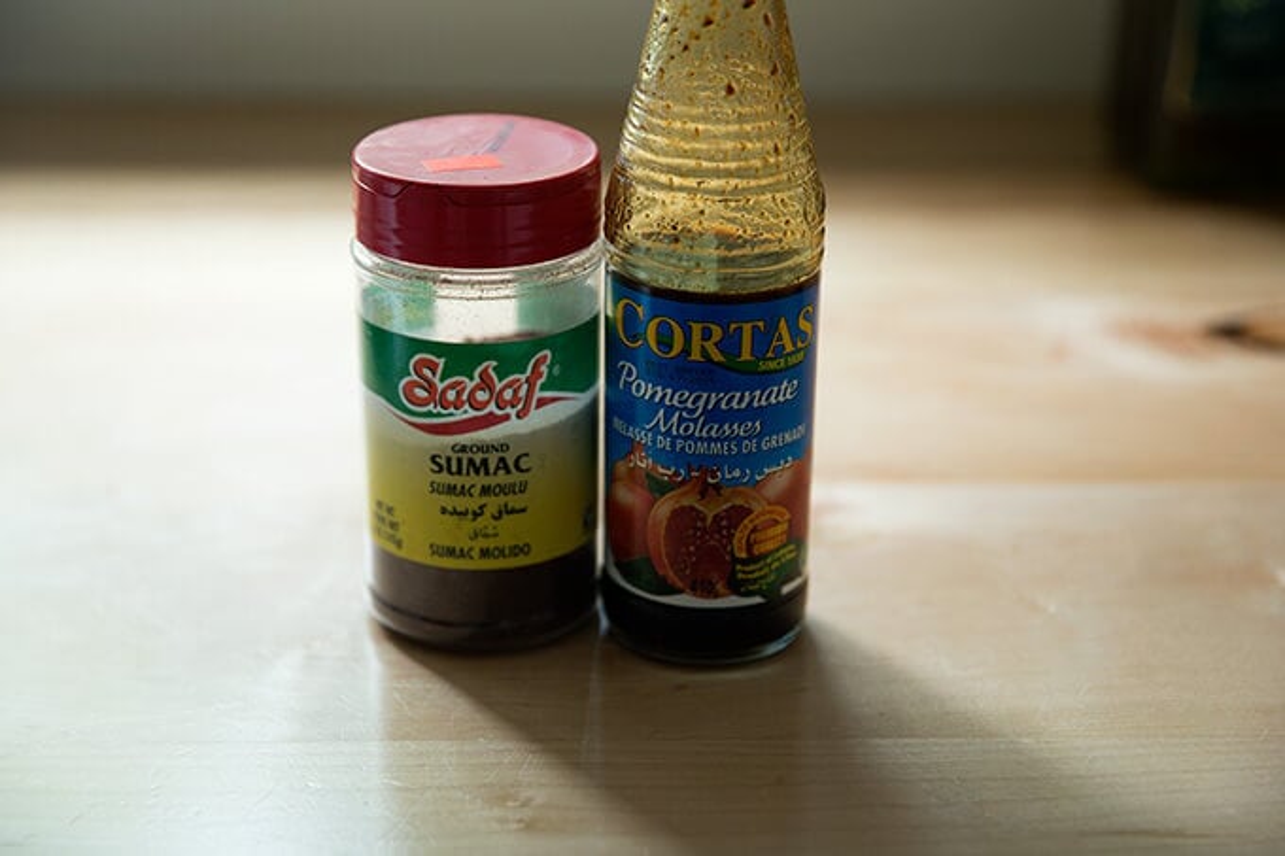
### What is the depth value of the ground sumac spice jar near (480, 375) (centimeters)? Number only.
72.6

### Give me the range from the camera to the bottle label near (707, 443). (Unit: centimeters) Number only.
73.2

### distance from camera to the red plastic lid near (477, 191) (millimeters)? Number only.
706

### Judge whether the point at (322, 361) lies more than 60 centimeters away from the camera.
Yep

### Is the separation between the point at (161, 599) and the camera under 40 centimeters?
Nope

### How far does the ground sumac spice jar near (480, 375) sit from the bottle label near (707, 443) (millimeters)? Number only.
62

